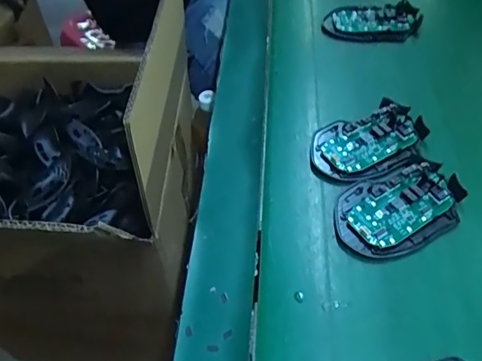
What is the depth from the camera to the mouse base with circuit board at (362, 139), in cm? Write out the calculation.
Opposite edges: (314, 166), (421, 116)
True size parallel to the image plane ≈ 10.9 cm
Size in the image = √((421 − 314)² + (166 − 116)²) = 118 px
Focal length ≈ 460 px
Depth = focal length × true size / size in the image = 460 × 10.9 / 118 = 42.5 cm
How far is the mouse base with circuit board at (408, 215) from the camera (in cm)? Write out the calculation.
Opposite edges: (337, 235), (465, 189)
True size parallel to the image plane ≈ 11.1 cm
Size in the image = √((465 − 337)² + (235 − 189)²) = 136 px
Depth = focal length × true size / size in the image = 460 × 11.1 / 136 = 37.5 cm
